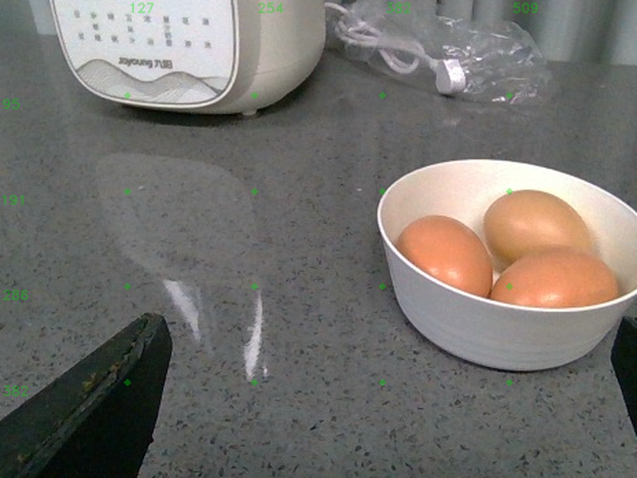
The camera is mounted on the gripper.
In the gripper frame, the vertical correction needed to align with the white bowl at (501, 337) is 8 cm down.
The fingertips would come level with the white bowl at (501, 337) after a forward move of 8 cm.
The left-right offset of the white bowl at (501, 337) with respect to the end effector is 5 cm right.
